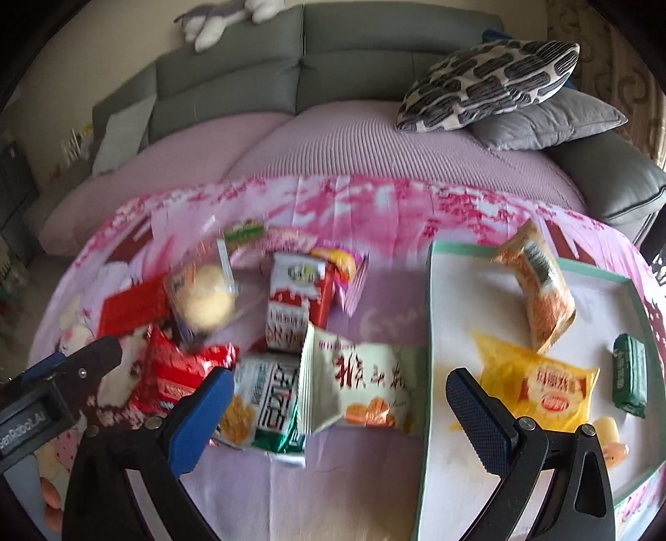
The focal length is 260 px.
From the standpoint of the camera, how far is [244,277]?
0.612 ft

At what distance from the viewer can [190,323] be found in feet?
0.558

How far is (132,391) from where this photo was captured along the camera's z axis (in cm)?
16.5

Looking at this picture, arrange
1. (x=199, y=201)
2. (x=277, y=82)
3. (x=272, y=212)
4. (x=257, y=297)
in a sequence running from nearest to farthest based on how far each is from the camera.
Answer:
1. (x=257, y=297)
2. (x=272, y=212)
3. (x=199, y=201)
4. (x=277, y=82)

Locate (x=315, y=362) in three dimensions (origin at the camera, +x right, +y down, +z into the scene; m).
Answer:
(-0.013, 0.040, 0.145)

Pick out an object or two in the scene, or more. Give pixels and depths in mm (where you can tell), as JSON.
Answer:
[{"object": "patterned pillow", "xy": [487, 79]}, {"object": "grey cushion", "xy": [549, 121]}, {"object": "red-and-white carton", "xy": [295, 303], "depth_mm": 165}, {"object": "green bar", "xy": [630, 376]}, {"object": "plush toy", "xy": [217, 21]}, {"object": "yellow bag", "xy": [541, 382], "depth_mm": 101}]

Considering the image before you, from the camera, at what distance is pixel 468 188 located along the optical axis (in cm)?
29.6

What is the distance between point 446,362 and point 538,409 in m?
0.078

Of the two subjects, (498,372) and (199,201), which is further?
(199,201)

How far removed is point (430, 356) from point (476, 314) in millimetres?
74

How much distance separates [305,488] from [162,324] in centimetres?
19.4

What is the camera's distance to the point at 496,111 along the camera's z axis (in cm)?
30.6

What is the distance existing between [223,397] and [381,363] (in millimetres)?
95

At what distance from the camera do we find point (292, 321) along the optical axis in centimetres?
16.8

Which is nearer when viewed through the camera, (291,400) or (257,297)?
(291,400)

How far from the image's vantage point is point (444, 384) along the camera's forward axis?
156mm

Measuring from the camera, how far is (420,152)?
35.6cm

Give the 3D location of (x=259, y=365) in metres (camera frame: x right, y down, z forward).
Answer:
(-0.050, 0.045, 0.153)
